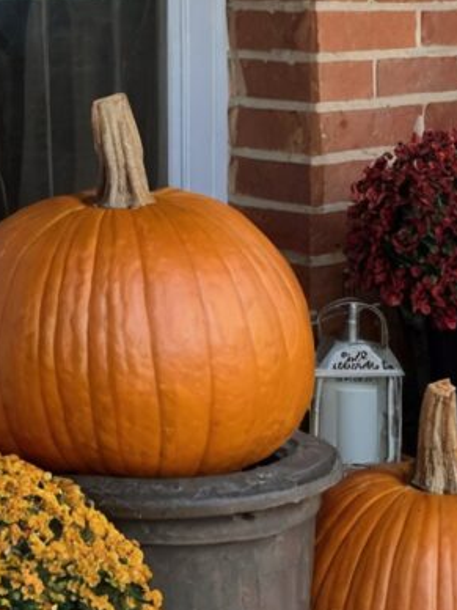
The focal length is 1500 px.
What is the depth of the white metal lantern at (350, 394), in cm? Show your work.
Opposite edges: (357, 300), (353, 468)
True span: about 26.9 cm
Span in pixels = sqrt((357 - 353)^2 + (468 - 300)^2) = 168 px
Depth = focal length * true span / span in pixels = 1500 * 26.9 / 168 = 240.2 cm
